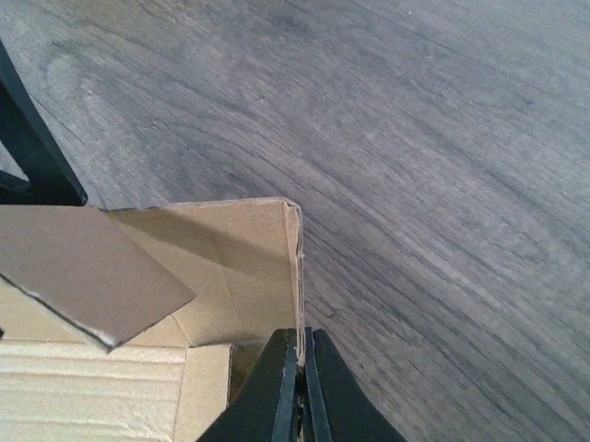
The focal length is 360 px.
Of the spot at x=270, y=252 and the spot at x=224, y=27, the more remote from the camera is the spot at x=224, y=27.
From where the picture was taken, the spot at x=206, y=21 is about 28 cm away.
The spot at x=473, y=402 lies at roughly 15 cm from the camera.
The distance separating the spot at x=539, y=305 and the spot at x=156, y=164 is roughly 22 cm.
